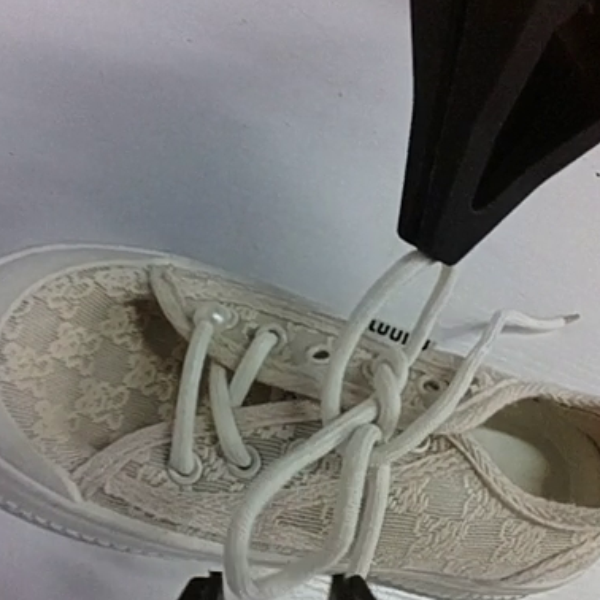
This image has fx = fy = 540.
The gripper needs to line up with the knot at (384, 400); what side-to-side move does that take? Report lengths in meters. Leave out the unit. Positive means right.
+0.025
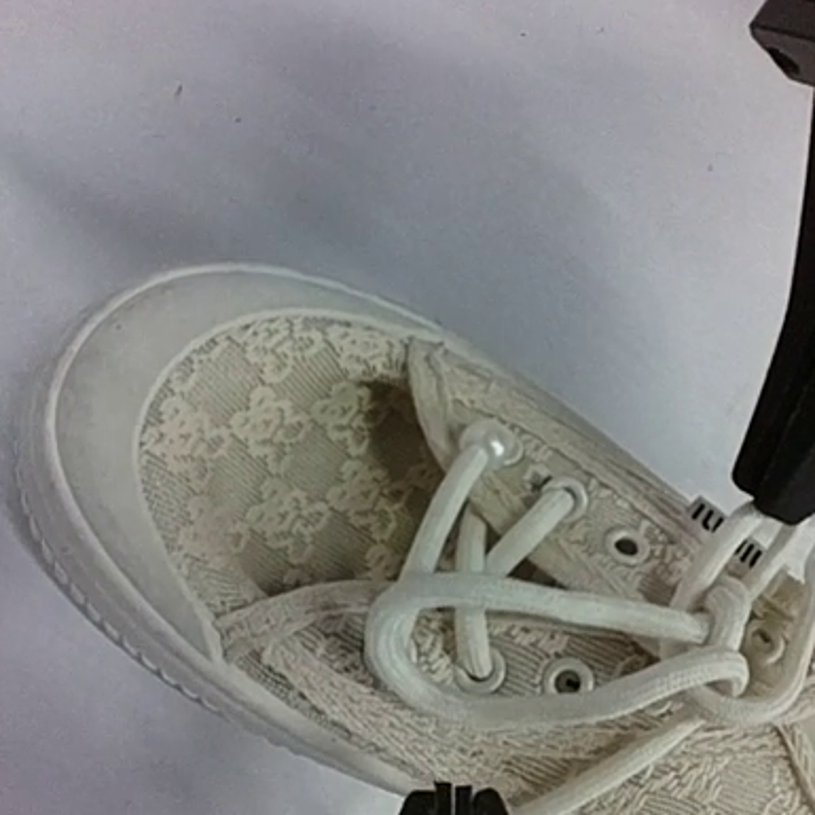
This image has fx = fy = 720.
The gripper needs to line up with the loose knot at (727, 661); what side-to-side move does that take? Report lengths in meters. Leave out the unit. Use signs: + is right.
+0.044
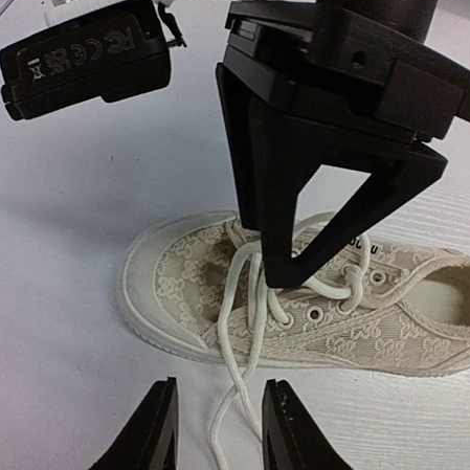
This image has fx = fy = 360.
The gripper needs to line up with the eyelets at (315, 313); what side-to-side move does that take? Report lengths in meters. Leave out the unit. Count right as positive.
+0.046
